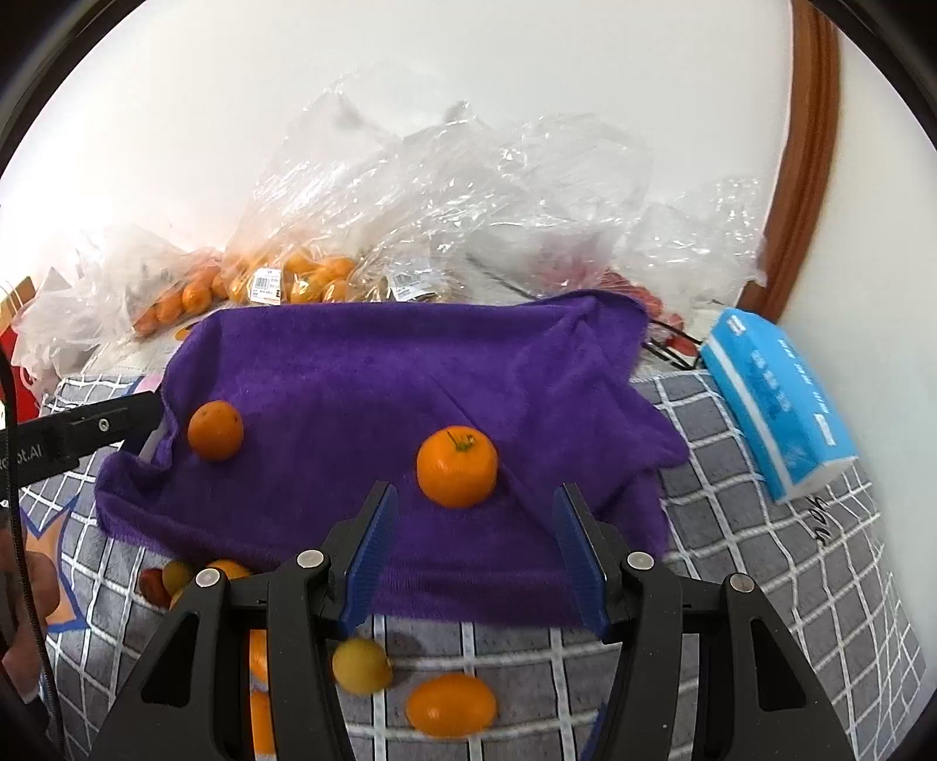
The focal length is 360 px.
Would the blue tissue pack have to move rightward in the picture to reach its centre?

no

If a torch held at the camera lights two identical objects, which ends up lit more strongly, the yellow fruit located at <362, 669> or the blue tissue pack?

the yellow fruit

If I tell someone standing where the camera is to look left of the blue tissue pack to find the yellow fruit located at <362, 669>, is that correct advice?

yes

With y measured upward from the image's bottom edge, is the y of the yellow fruit located at <362, 669> greater than the y of the orange located at <457, 463>?

no

Comparing closeness to the camera, which of these claims is a mistake: the yellow fruit located at <362, 669> is nearer or the blue tissue pack is nearer?

the blue tissue pack is nearer

